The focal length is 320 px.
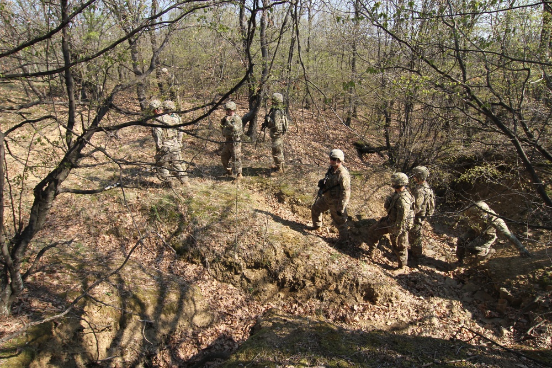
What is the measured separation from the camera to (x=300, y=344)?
5320 mm

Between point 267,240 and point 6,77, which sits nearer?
point 6,77

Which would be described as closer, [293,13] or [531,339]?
[293,13]

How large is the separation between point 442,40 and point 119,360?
25.9ft

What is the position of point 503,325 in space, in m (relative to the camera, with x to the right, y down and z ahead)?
(4.36, 2.72, 6.19)

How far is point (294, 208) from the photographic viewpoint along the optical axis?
895cm

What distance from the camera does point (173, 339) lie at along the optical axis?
19.3 ft

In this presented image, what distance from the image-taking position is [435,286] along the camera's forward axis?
7.24 metres

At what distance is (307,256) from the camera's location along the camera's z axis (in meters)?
7.11

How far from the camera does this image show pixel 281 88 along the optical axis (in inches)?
371

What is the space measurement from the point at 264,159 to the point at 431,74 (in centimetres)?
550

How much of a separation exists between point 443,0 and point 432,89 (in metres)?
2.19

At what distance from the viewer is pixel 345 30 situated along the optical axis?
10180 millimetres

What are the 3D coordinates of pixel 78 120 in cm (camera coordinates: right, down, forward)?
(-659, -212, 1077)

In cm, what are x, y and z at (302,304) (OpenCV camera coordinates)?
(54, 248, 662)

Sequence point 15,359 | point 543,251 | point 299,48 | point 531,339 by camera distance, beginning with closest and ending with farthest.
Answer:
point 299,48
point 15,359
point 531,339
point 543,251

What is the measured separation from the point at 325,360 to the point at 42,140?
36.7 feet

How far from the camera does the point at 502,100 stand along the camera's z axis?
238 inches

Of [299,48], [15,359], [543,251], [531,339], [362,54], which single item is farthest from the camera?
[362,54]

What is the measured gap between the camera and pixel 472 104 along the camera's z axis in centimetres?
596

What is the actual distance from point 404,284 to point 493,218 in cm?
252

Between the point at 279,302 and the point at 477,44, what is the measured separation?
6.80 meters

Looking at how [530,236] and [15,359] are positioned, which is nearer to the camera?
[15,359]
